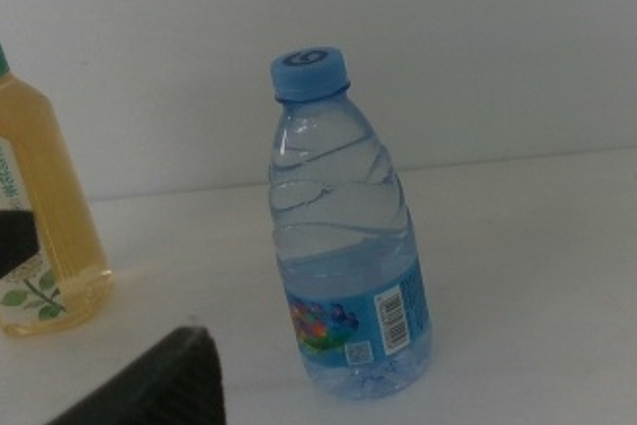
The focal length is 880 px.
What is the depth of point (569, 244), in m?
0.524
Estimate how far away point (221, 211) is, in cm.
62.5
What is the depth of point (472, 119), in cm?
64.7
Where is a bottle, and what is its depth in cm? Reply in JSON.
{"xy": [347, 248], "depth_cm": 38.5}
